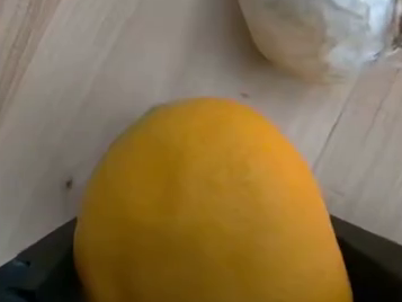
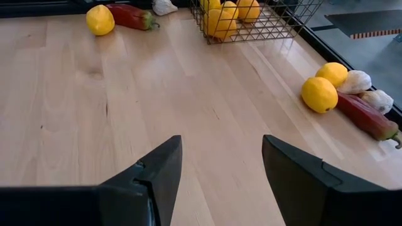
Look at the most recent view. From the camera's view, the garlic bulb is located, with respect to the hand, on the right.
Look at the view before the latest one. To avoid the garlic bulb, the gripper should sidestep left.
